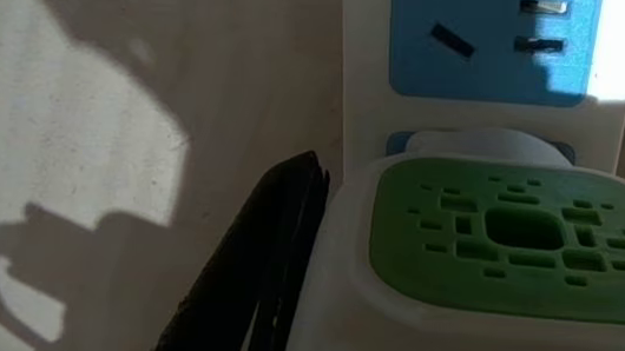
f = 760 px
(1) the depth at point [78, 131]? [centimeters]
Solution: That's 19.8 centimeters.
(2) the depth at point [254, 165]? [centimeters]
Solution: That's 19.1 centimeters.
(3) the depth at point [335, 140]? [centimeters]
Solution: That's 18.4 centimeters.
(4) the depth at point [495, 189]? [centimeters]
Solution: That's 9.4 centimeters.
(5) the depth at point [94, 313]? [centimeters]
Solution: That's 22.3 centimeters.
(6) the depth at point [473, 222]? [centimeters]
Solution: That's 8.7 centimeters.
